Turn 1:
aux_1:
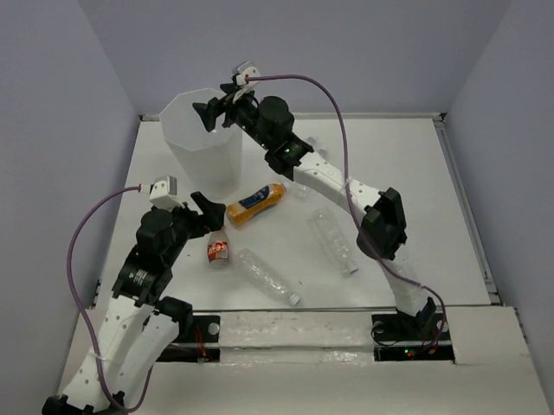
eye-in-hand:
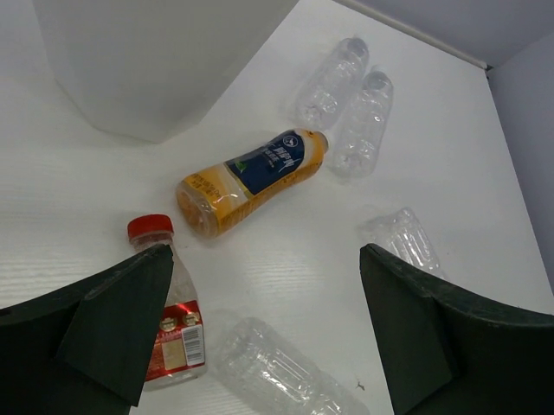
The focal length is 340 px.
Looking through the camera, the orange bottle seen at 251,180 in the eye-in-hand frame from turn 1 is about 33.8 centimetres away.
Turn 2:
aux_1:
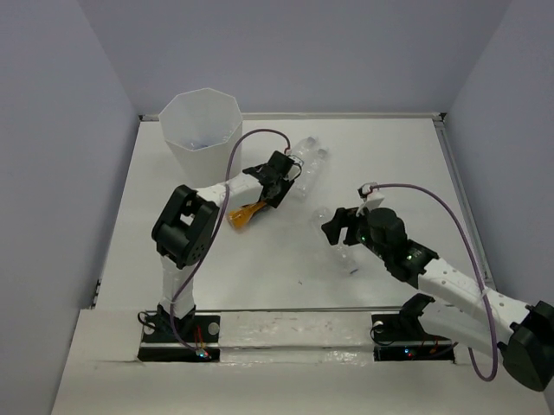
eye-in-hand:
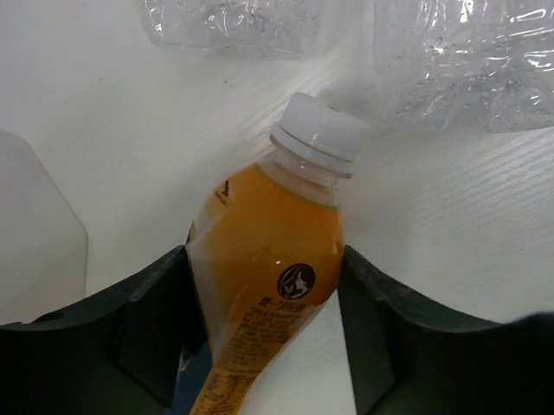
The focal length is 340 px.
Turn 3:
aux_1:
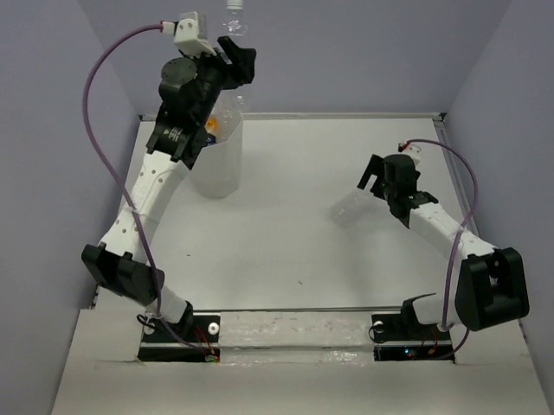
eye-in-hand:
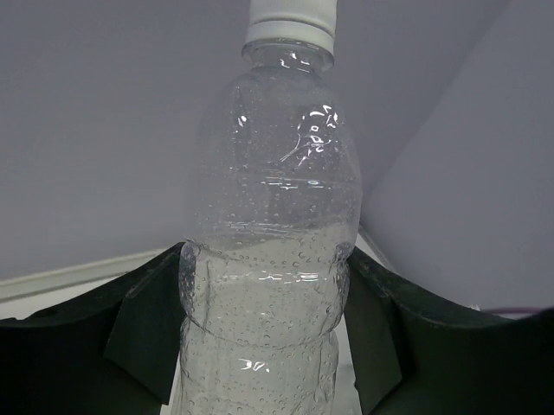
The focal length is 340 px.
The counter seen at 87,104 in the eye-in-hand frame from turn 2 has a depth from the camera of 17.2 centimetres.
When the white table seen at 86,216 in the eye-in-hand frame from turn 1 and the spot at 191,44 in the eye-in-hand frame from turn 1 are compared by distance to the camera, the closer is the spot at 191,44 in the eye-in-hand frame from turn 1.
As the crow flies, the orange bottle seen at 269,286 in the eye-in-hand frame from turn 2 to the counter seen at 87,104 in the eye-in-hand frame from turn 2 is 14.0 centimetres.
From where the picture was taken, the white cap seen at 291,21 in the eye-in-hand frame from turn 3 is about 10.5 centimetres away.
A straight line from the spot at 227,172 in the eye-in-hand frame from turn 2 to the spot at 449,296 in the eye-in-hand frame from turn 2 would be 12.0 centimetres long.
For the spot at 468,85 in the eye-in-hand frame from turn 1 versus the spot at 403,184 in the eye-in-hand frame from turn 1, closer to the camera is the spot at 403,184 in the eye-in-hand frame from turn 1.
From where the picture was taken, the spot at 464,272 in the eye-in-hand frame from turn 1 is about 55.6 centimetres away.
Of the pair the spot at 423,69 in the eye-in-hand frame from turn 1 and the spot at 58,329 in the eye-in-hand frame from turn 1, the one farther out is the spot at 423,69 in the eye-in-hand frame from turn 1.
